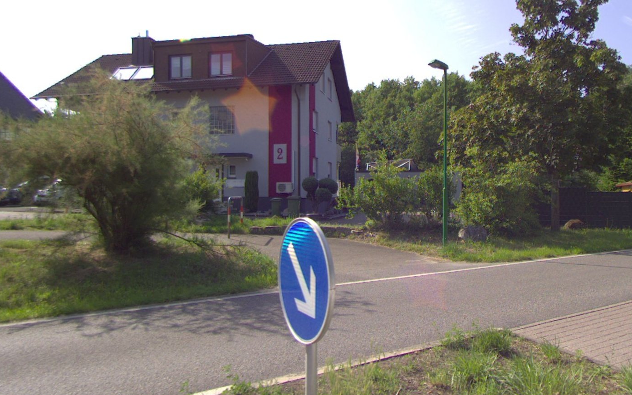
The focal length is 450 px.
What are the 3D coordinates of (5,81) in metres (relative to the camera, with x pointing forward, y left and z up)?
(37.63, 24.58, 8.87)

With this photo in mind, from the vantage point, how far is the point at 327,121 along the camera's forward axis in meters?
30.2

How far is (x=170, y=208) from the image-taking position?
9112 millimetres

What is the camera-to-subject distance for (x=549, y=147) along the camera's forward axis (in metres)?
15.9

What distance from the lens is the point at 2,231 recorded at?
1063cm

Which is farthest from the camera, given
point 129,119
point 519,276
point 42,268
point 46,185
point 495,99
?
point 495,99

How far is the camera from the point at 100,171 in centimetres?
880

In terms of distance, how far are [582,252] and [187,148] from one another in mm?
9005

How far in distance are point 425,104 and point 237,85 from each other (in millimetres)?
33802

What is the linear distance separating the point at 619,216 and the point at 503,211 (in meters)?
8.82

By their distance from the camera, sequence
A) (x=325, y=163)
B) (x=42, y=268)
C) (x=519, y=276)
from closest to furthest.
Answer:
(x=519, y=276)
(x=42, y=268)
(x=325, y=163)

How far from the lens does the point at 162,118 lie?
8.85 meters

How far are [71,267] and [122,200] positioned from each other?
5.29 ft

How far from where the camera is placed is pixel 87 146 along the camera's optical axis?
8.13m

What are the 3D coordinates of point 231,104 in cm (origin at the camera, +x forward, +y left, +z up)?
(2496, 463, 491)

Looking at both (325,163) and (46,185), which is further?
(325,163)

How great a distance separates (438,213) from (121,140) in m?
9.46

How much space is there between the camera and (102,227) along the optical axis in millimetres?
9554

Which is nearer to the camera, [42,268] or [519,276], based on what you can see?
[519,276]

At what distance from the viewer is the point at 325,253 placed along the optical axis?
1022 centimetres

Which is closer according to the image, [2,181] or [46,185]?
[2,181]

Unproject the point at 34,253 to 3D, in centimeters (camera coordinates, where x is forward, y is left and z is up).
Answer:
(854, 504, -97)

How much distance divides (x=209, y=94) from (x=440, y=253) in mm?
18621
